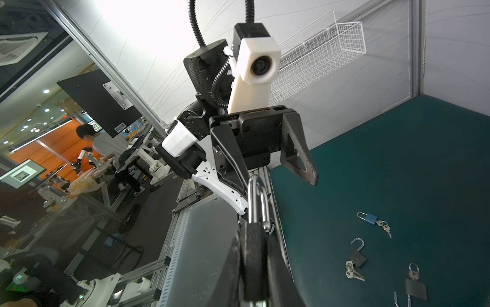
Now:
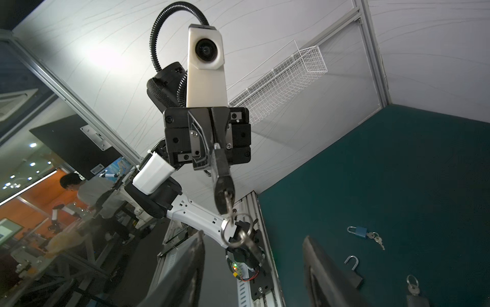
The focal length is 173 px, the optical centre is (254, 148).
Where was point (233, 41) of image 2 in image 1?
[266, 4]
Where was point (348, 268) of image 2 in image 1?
[353, 248]
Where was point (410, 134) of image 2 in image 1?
[437, 130]
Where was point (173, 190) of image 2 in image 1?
[198, 156]
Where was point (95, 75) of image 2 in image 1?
[118, 30]
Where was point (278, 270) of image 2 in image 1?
[286, 240]
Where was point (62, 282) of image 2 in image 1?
[83, 219]
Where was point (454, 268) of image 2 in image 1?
[456, 263]
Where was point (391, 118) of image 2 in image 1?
[420, 110]
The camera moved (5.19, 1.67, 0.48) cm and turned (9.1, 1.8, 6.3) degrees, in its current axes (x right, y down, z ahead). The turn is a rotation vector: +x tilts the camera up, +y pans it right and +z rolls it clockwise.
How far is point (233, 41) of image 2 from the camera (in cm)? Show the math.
Same point in image 1: (266, 4)
Lens distortion: small, but non-square pixels can throw off triangulation
Estimated depth ≈ 62.5 cm
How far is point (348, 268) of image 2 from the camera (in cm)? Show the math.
Same point in image 1: (353, 248)
Lens distortion: small, but non-square pixels can throw off triangulation
Estimated depth ≈ 41.8 cm
